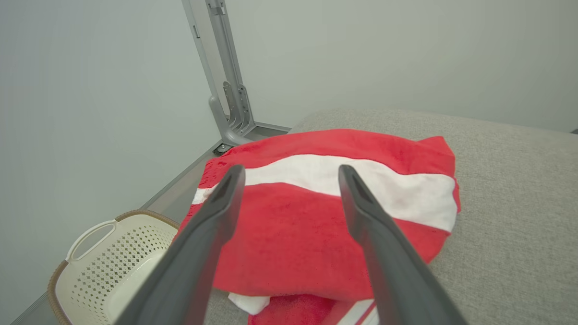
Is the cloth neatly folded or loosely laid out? It is loosely laid out, with rumpled edges.
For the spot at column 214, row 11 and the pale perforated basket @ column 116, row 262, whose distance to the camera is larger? the spot at column 214, row 11
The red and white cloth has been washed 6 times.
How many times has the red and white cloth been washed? It has been washed 6 times.
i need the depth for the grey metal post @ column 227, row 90 about 90.5 cm
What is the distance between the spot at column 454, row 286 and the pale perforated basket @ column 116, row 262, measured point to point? about 67.5 cm
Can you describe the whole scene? A red cloth with a white stripe lies on a grey surface, with two dark gripper fingers in front of it. A pale basket with holes in its side is at the lower left. A grey metal post stands behind the cloth near a plain, light wall.
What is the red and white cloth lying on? It is lying on a grey, fabric-like surface.
